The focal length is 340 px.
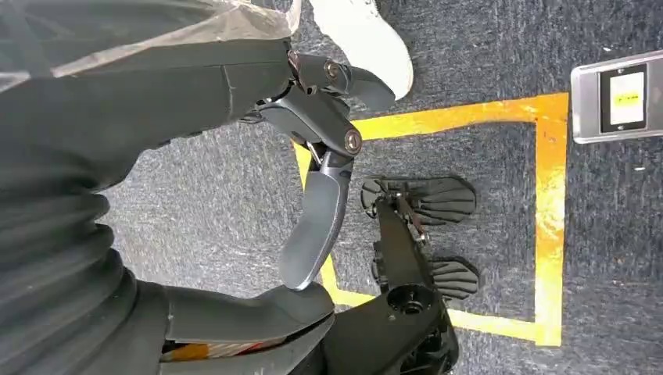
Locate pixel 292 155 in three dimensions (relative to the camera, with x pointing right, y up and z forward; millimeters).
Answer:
(-107, 79, 794)

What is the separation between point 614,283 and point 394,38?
55.6cm

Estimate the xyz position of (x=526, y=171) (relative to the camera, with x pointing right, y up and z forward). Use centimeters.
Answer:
(32.0, 3.0, 56.3)

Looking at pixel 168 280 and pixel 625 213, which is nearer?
pixel 625 213

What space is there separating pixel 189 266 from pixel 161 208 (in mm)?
224

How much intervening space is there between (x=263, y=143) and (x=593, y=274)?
720 millimetres

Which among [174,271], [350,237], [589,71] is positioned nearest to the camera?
[589,71]

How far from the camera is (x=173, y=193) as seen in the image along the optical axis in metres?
1.072

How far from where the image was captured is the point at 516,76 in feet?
1.721

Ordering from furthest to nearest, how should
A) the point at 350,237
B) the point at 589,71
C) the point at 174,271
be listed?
the point at 174,271, the point at 350,237, the point at 589,71

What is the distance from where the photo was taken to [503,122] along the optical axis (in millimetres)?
554

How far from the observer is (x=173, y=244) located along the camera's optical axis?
1.169 m

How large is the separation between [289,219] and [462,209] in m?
0.434

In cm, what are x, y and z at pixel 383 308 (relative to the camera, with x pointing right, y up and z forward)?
(4.5, -11.6, 32.3)

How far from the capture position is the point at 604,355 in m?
0.603

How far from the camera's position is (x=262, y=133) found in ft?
2.678

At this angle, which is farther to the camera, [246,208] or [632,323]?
[246,208]

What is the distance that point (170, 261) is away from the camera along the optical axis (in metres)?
1.214

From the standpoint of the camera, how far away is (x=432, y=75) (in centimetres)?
58.1

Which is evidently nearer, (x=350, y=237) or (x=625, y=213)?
(x=625, y=213)

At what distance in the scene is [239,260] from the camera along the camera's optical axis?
102.6 cm

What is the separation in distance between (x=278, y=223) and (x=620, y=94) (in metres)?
0.734

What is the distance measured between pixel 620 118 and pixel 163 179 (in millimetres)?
1143
